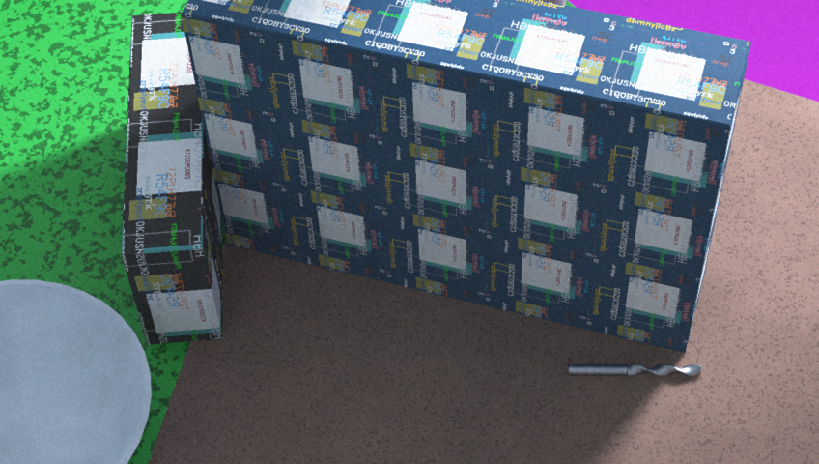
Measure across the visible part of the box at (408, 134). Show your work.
True span ≈ 27.2 cm
Edge pixels: (196, 91), (720, 197)
Span in pixels = √((720 − 196)² + (197 − 91)²) = 535 px
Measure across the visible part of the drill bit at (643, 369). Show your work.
True span ≈ 7.2 cm
Edge pixels: (567, 369), (700, 370)
Span in pixels = √((700 − 567)² + (370 − 369)²) = 133 px
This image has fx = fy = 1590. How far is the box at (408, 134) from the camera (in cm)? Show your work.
Distance from the camera = focal length × true span ÷ span in pixels = 1590 × 27.2 ÷ 535 = 80.8 cm
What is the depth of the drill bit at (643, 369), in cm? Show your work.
Distance from the camera = focal length × true span ÷ span in pixels = 1590 × 7.2 ÷ 133 = 86.1 cm
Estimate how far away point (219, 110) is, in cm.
83.0
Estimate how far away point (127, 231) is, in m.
0.827
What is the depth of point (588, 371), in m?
0.863
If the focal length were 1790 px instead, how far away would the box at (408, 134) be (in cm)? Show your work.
Distance from the camera = focal length × true span ÷ span in pixels = 1790 × 27.2 ÷ 535 = 91.0 cm
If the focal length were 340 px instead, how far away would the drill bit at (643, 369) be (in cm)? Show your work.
Distance from the camera = focal length × true span ÷ span in pixels = 340 × 7.2 ÷ 133 = 18.4 cm
